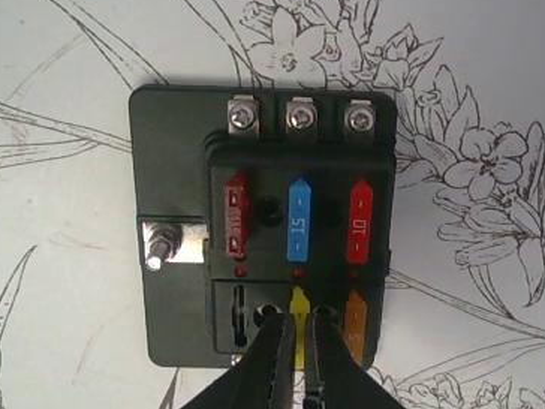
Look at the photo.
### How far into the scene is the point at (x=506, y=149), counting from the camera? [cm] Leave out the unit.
16.2

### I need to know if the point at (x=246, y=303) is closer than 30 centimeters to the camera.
Yes

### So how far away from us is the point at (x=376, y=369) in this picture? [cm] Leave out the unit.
18.6

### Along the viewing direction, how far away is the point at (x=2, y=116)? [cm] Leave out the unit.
16.6

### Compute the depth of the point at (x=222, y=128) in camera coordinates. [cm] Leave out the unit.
15.7

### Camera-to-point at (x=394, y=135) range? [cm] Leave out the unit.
15.7

